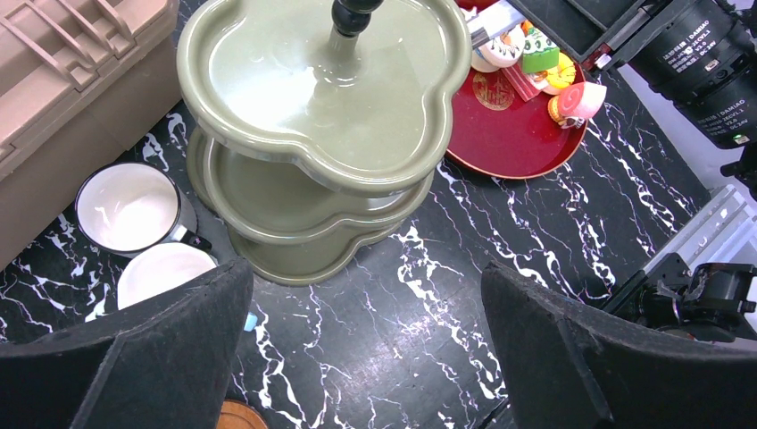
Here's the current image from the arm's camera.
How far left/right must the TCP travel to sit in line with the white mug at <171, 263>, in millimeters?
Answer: left: 173 mm
